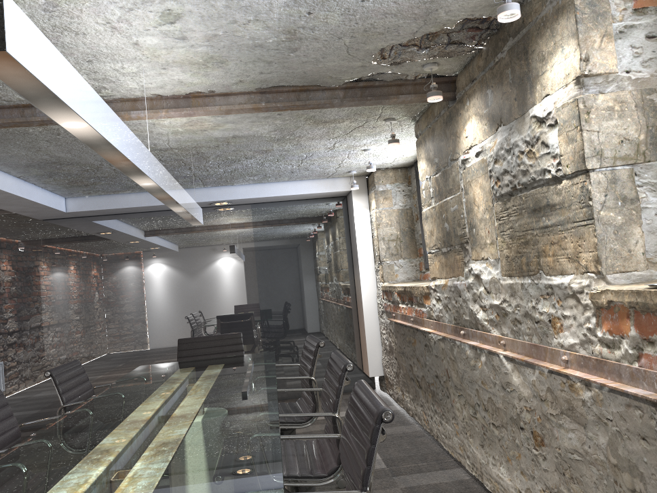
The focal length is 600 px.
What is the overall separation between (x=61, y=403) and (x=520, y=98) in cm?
269

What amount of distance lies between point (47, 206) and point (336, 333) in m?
2.95

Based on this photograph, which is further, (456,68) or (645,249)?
(456,68)

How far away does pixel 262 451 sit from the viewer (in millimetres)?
1713

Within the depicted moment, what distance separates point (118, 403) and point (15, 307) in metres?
3.85

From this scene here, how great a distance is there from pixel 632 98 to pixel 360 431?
1.35 m

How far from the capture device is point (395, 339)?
5.10 m

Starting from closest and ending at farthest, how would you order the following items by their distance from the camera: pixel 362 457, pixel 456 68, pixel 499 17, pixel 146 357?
pixel 362 457 < pixel 499 17 < pixel 456 68 < pixel 146 357

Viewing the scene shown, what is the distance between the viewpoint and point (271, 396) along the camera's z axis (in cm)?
252

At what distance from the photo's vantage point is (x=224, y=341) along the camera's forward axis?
448 cm

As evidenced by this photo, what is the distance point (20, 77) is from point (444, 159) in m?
2.53

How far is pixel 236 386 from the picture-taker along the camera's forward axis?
9.38ft

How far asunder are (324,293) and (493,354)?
11.2 feet

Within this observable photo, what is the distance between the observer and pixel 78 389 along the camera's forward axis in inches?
134

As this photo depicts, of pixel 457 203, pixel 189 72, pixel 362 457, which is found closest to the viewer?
pixel 362 457

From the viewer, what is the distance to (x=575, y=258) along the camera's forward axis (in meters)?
2.03

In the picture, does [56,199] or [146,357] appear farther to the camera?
[146,357]

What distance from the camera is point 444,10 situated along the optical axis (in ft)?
7.48

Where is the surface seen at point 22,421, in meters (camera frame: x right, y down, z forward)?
(-2.96, 1.69, 5.86)

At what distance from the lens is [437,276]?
3732 mm

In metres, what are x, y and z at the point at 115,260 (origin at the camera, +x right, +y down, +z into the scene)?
(-2.13, 0.14, 6.04)

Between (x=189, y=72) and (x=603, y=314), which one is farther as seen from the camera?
(x=189, y=72)

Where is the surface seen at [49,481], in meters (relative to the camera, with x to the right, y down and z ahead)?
(-0.74, 0.63, 1.62)
